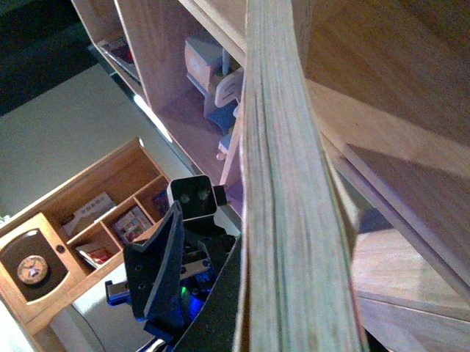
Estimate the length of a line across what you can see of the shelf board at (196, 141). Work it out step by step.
Physical size ≈ 13.6 cm
Opposite edges: (183, 150), (218, 127)
Size in pixels = √((218 − 183)² + (150 − 127)²) = 42 px
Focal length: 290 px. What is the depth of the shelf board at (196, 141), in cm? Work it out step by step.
Depth = focal length × physical size ÷ size in pixels = 290 × 13.6 ÷ 42 = 93.9 cm
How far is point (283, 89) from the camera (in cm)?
7.7
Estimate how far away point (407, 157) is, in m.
0.283
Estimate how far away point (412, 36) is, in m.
0.330
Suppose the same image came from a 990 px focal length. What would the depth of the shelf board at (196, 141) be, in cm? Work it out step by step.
Depth = focal length × physical size ÷ size in pixels = 990 × 13.6 ÷ 42 = 320.6 cm
